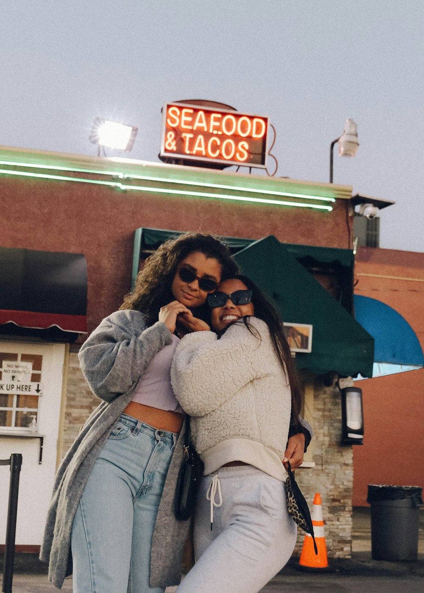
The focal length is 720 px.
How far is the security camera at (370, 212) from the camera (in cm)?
1027.3
